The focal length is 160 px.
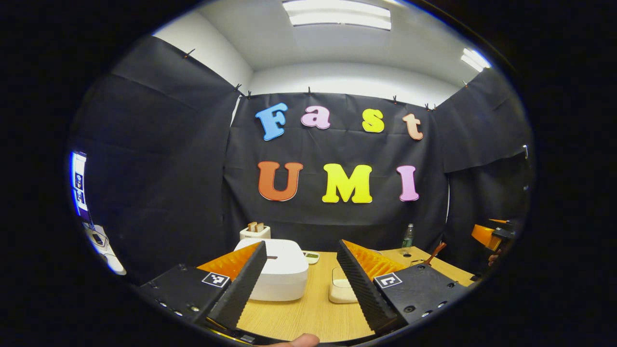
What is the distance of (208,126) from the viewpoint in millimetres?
867

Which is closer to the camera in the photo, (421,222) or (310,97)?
(421,222)

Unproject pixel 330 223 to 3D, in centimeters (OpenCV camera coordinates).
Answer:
(14.7, 34.7, 94.2)

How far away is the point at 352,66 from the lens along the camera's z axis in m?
1.243

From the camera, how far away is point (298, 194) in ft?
3.275

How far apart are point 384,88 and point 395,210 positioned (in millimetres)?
1235

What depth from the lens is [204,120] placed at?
2.696ft

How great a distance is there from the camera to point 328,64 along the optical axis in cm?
128.2

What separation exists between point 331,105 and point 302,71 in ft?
2.309

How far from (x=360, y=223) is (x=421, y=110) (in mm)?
1208

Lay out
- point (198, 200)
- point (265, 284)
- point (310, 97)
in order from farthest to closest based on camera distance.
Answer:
point (310, 97), point (198, 200), point (265, 284)

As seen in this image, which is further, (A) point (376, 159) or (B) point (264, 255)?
(A) point (376, 159)

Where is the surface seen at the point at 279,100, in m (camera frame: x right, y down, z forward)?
(-0.246, -0.747, 1.170)

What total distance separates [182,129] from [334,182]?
106.5 centimetres

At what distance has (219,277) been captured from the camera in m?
0.061

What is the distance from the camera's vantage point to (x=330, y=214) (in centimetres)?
95.9

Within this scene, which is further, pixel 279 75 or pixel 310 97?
pixel 279 75

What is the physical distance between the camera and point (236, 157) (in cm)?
103.2

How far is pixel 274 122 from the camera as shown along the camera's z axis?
3.663ft

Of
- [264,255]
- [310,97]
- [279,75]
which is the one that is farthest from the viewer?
[279,75]

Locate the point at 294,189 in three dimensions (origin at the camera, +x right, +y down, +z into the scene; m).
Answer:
(-0.088, 0.099, 1.006)

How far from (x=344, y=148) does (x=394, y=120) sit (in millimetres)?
518

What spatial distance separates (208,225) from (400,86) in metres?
2.130
